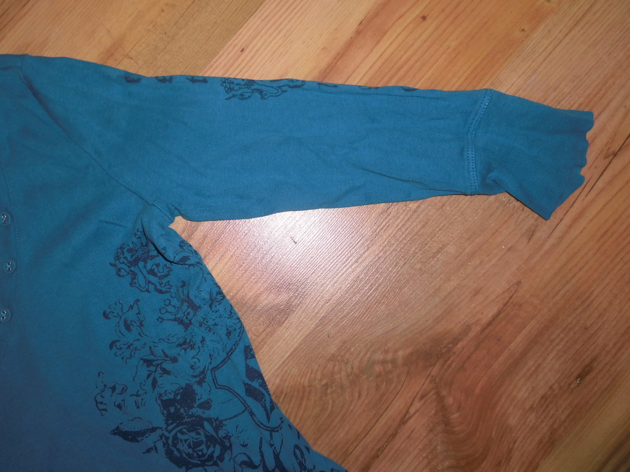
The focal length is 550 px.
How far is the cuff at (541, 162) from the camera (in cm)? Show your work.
Opposite edges: (474, 137), (586, 162)
Real size ≈ 10.3 cm
Apparent size = √((586 - 474)² + (162 - 137)²) = 115 px
Distance = focal length × real size / apparent size = 550 × 10.3 / 115 = 49.3 cm
